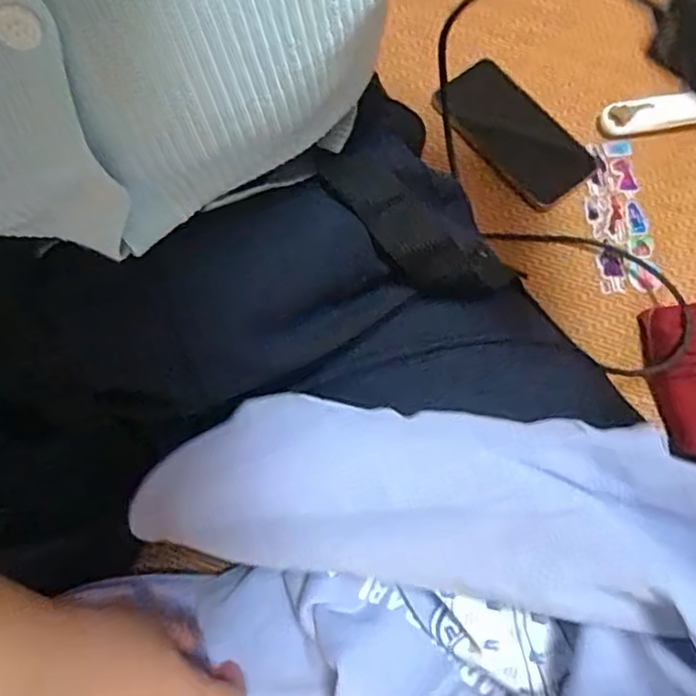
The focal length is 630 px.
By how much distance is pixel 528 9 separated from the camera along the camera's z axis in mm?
659

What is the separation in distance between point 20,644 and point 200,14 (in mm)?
269

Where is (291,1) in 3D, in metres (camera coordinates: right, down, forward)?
(-0.017, -0.105, 0.192)

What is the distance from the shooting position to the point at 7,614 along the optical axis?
0.915 ft

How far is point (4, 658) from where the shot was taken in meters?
0.272

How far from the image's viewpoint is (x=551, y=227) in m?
0.598

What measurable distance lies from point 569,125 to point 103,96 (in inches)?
21.29

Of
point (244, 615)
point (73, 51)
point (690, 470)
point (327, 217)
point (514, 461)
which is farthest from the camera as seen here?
point (244, 615)

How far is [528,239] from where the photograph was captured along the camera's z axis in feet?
1.979

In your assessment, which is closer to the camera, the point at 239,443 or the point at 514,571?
the point at 514,571

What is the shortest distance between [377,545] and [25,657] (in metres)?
0.168

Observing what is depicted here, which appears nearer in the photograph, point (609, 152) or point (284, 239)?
point (284, 239)

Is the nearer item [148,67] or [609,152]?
[148,67]

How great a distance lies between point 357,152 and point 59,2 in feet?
0.592

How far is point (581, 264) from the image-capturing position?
58.7cm

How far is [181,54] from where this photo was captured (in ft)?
0.625

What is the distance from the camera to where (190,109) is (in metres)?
0.203

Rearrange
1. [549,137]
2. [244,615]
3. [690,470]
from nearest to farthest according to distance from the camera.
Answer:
[690,470] < [244,615] < [549,137]

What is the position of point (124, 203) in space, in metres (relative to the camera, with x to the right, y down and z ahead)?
(-0.082, -0.053, 0.228)

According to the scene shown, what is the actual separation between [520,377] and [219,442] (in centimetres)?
17.9

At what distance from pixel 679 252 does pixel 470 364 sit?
13.07 inches

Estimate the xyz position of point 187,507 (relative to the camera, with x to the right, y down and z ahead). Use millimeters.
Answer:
(-90, 89, 348)

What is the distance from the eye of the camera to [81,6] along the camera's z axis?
176 mm
